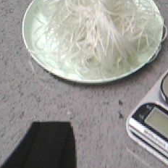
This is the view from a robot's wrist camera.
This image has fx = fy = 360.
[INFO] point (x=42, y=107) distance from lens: 43 centimeters
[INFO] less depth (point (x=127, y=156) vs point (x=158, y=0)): point (x=127, y=156)
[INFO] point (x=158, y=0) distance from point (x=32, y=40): 20 centimeters
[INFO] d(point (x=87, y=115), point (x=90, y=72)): 5 centimeters
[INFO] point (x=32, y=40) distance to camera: 46 centimeters
